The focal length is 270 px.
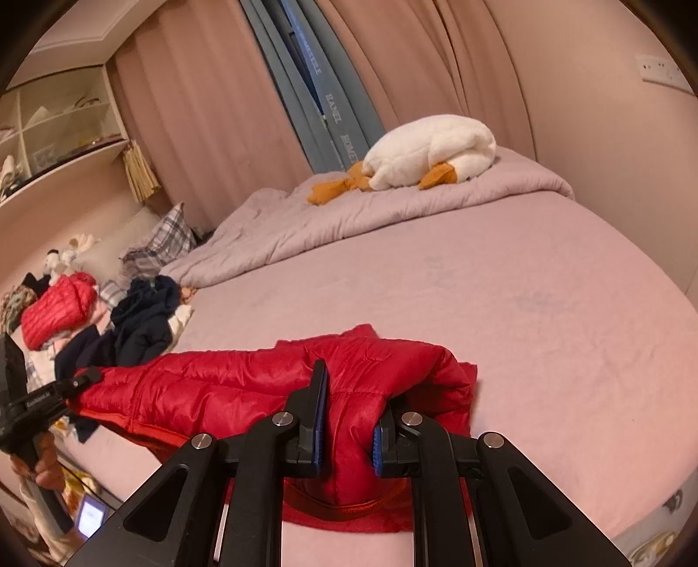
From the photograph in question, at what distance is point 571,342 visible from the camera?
0.906 feet

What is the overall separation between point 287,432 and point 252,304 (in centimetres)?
68.5

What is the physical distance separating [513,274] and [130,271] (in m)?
1.340

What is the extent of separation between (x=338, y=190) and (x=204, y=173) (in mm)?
993

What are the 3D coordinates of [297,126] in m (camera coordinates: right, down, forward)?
(-0.275, -0.926, 1.201)

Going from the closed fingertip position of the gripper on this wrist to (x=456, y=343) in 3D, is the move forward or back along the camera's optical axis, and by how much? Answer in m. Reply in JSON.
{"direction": "forward", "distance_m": 0.242}

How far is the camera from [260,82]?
1046 mm

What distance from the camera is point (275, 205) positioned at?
134.2 centimetres

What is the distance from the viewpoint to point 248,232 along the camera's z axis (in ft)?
3.734

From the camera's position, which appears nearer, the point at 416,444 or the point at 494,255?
the point at 416,444

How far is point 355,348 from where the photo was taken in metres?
0.117

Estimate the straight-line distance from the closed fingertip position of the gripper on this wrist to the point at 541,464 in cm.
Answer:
25.0

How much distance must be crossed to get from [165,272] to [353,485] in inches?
48.71

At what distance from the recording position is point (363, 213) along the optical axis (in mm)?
789

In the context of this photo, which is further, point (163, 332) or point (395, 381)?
point (163, 332)

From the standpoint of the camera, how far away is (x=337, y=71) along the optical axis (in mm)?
993

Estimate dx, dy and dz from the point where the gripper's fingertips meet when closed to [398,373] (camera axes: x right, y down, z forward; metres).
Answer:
(0.017, -0.009, -0.032)

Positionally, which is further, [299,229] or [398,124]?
[398,124]

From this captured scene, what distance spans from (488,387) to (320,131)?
1.415 meters

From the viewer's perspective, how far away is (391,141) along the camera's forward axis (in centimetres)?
79.5

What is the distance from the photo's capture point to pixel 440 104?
107.2 cm

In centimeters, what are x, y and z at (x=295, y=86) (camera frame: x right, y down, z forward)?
(-27.4, -111.0, 105.2)

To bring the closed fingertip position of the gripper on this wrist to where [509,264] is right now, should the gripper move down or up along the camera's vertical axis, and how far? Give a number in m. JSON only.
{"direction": "up", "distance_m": 0.105}

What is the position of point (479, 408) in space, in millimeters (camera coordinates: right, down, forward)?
(156, 129, 278)

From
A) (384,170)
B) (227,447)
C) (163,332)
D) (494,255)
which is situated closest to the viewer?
(227,447)

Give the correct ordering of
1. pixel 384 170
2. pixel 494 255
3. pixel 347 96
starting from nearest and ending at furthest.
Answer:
pixel 494 255 → pixel 384 170 → pixel 347 96

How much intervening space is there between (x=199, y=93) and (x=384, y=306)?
5.465 ft
